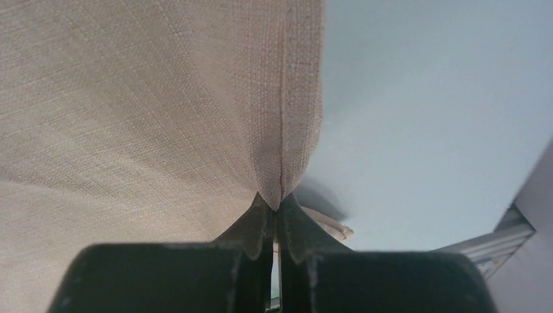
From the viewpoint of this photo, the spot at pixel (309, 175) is 164 mm away.
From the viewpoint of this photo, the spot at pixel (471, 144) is 174 mm away.
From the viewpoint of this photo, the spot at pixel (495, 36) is 118 mm away.
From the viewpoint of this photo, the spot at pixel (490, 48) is 122 mm away.
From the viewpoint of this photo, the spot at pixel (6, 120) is 101 mm away.
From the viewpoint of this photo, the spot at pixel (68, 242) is 162 mm away.
